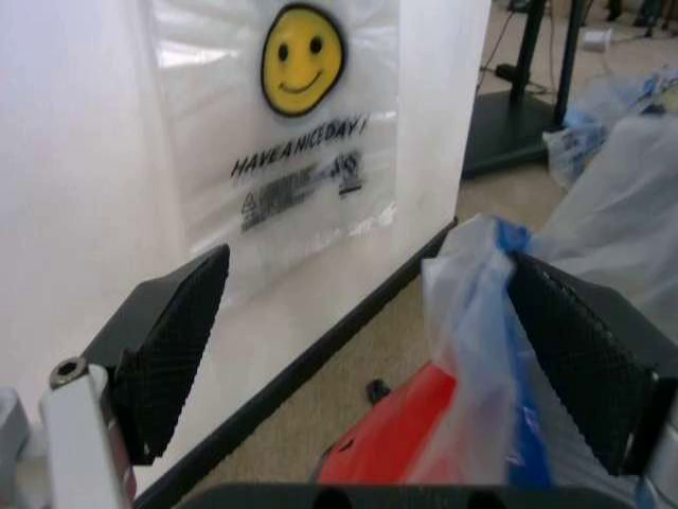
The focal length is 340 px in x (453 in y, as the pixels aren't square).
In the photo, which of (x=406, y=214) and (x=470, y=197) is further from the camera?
(x=470, y=197)

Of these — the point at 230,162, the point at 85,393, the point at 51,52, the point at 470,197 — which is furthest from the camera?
the point at 470,197

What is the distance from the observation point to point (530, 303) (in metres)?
0.108

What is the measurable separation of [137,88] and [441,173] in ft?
1.955

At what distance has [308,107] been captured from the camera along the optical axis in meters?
0.385

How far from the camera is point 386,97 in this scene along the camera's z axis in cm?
47.3

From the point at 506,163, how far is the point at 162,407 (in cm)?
127.8

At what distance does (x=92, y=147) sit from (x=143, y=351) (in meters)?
0.269

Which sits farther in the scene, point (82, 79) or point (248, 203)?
point (248, 203)

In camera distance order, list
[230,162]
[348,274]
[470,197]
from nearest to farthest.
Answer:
[230,162]
[348,274]
[470,197]

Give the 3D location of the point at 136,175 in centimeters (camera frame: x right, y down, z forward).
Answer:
(-18.1, -5.6, 30.6)

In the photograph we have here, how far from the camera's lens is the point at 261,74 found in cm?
32.6

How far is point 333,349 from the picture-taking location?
64.9 centimetres

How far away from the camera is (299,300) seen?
532 millimetres

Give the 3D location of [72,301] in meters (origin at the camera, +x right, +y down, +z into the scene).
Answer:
(-0.237, 0.028, 0.305)

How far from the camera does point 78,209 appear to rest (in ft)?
0.934

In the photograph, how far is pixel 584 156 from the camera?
117.5 centimetres

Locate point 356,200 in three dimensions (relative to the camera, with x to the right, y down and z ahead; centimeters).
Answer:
(2.6, -6.2, 49.0)

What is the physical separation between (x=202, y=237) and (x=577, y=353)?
0.324 metres

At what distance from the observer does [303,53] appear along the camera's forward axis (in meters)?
0.358

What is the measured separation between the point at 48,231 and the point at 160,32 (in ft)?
0.493

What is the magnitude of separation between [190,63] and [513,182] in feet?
3.712

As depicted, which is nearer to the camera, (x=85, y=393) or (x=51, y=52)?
(x=85, y=393)
